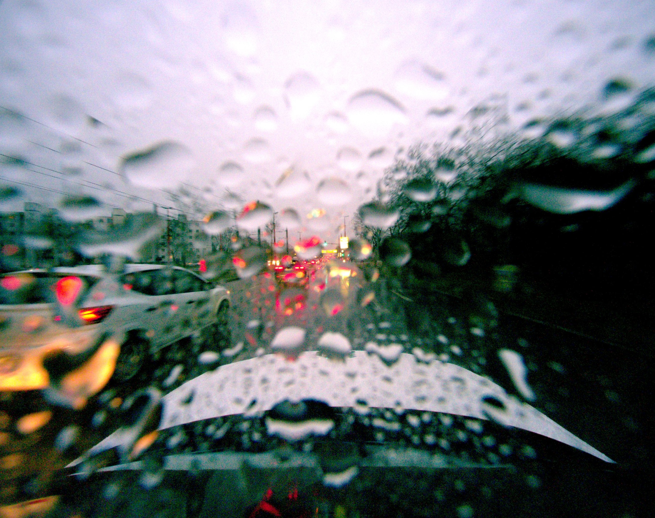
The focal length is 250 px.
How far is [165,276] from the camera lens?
12.9ft

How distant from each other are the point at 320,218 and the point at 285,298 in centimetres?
5249

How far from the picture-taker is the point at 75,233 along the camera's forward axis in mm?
8108

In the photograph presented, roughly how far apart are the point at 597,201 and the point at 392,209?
1293cm

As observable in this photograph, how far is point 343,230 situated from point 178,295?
6185 centimetres

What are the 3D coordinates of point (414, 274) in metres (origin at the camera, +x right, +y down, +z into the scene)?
(6.69, 1.36, 19.85)

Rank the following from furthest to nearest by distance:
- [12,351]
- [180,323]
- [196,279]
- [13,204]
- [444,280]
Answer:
[13,204] > [444,280] > [196,279] > [180,323] > [12,351]

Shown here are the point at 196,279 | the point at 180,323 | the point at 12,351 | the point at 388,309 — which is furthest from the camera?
the point at 388,309

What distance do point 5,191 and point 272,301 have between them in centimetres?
1874

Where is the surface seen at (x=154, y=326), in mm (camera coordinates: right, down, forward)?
(-2486, 949, 3421)

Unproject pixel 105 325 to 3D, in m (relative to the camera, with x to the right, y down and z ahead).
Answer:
(-2.49, 0.74, 2.70)

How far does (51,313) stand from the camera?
7.50 ft

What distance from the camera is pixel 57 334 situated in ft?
7.44

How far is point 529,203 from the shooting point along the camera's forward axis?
583 inches

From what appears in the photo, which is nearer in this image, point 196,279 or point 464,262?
point 196,279

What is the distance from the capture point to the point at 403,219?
928 inches

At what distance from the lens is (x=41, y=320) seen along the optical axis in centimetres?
219

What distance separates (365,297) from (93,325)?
63.4m

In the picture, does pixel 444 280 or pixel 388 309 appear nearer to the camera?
pixel 388 309

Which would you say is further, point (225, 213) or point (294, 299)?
point (225, 213)

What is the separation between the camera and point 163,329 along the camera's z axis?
3.60m

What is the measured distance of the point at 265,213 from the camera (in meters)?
33.3

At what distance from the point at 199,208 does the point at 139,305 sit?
1348 cm
